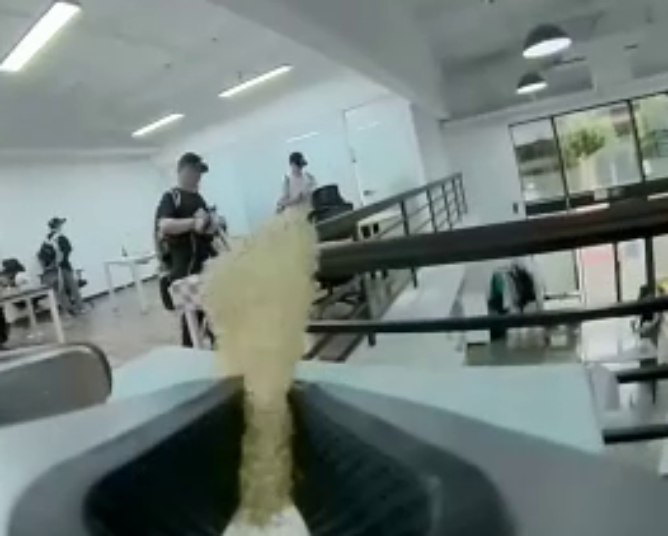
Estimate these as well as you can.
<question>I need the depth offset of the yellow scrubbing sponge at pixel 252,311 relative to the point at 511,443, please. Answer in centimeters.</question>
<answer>4 cm</answer>
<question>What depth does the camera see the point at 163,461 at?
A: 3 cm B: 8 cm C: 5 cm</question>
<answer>B</answer>
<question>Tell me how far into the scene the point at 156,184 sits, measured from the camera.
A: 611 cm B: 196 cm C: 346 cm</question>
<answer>A</answer>
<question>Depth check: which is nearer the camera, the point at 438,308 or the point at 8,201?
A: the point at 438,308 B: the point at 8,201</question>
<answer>A</answer>
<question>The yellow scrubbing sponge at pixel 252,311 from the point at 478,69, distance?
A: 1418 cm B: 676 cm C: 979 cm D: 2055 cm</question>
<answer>B</answer>
